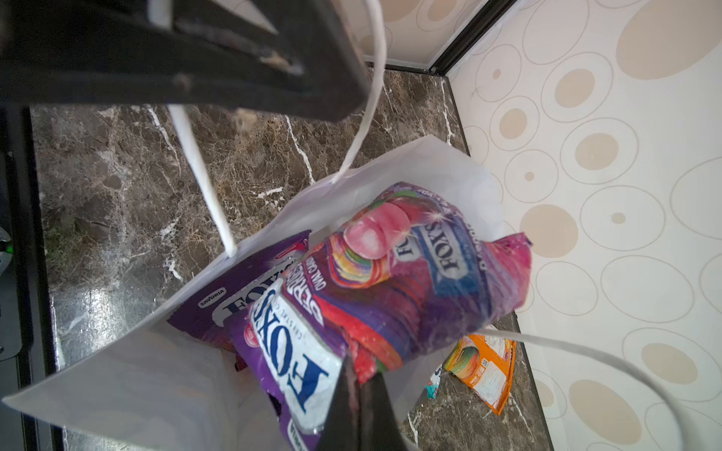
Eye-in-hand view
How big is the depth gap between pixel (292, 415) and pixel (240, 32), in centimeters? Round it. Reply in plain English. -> 4cm behind.
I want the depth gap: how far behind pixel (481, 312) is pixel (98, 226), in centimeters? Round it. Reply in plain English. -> About 20cm further away.
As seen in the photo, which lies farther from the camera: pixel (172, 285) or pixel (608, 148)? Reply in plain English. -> Probably pixel (608, 148).
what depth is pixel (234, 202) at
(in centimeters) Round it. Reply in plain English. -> 36cm or so.
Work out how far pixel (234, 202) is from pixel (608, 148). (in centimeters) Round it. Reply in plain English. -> approx 60cm
